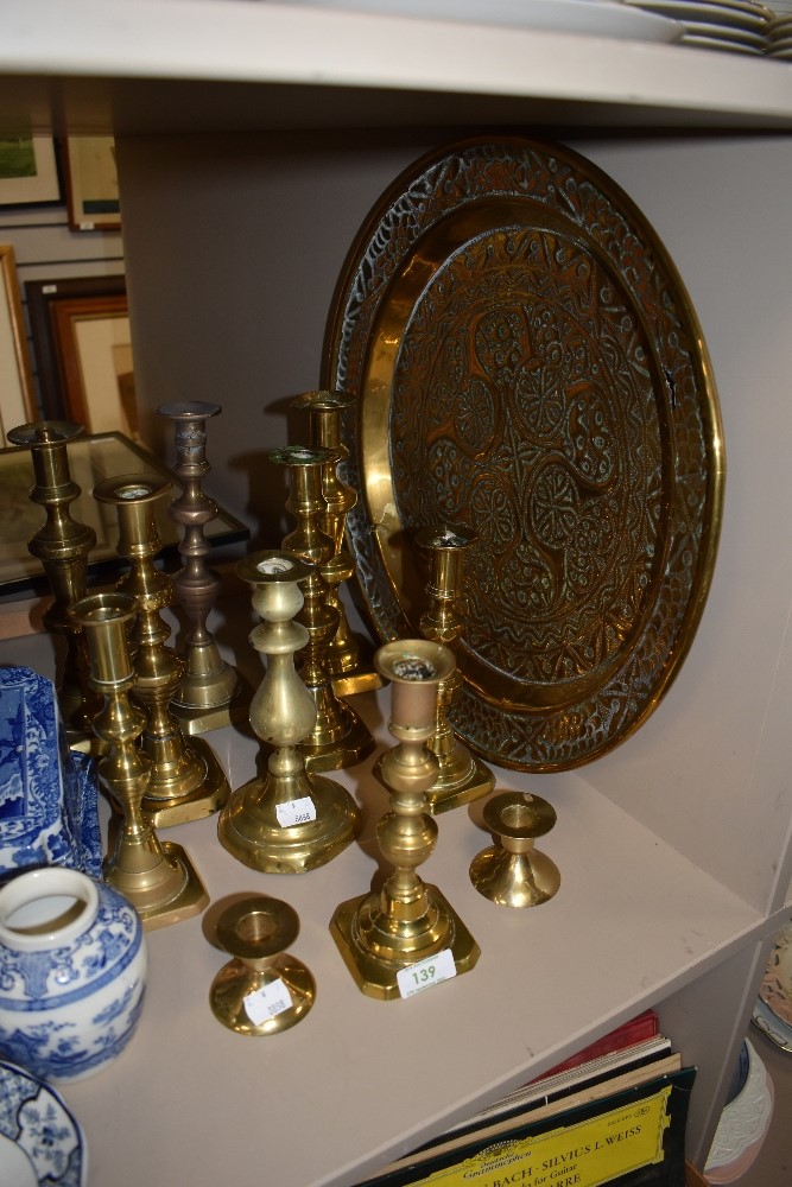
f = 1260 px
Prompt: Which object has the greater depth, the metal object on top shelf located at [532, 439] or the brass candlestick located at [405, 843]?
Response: metal object on top shelf

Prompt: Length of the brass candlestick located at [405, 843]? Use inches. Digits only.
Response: 8.3

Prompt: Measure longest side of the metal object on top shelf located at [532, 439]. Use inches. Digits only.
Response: 16.4

